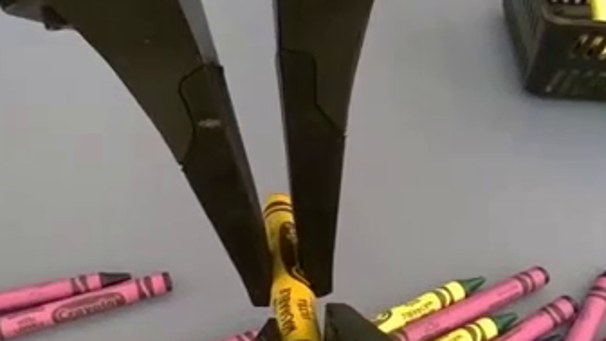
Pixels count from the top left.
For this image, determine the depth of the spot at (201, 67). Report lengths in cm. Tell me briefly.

About 10.9 centimetres from the camera.

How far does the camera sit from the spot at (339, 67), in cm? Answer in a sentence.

The spot at (339, 67) sits about 11.0 centimetres away.

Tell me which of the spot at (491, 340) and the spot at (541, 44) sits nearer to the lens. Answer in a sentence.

The closer one is the spot at (491, 340).

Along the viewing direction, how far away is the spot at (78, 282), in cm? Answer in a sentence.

The spot at (78, 282) sits about 22.3 centimetres away.

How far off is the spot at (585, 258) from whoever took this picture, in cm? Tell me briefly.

Approximately 26.2 centimetres.

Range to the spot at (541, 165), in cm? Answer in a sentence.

It's about 29.9 centimetres away.

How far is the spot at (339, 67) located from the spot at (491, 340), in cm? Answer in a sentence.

That's roughly 15.9 centimetres.

